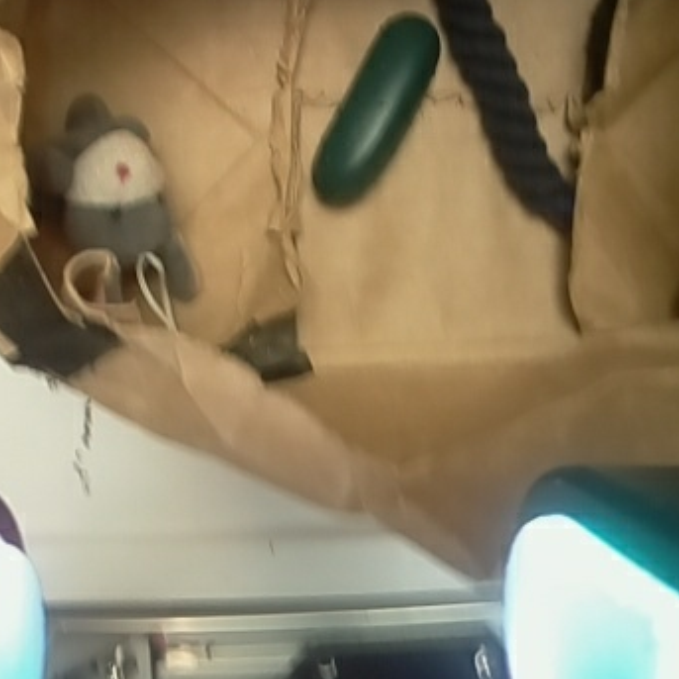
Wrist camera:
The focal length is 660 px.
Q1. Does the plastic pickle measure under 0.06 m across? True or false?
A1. true

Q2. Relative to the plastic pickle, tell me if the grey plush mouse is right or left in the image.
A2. left

